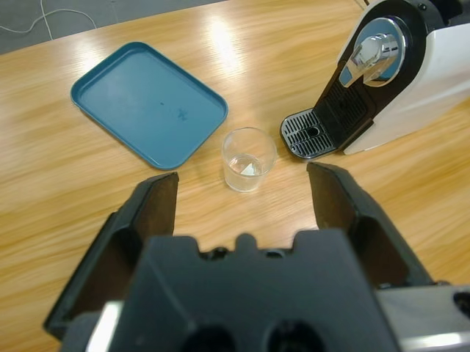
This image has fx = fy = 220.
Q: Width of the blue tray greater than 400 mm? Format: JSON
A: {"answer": false}
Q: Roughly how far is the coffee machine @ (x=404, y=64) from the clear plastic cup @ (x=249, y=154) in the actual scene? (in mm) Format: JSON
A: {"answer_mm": 224}
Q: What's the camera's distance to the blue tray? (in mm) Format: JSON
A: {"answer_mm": 380}
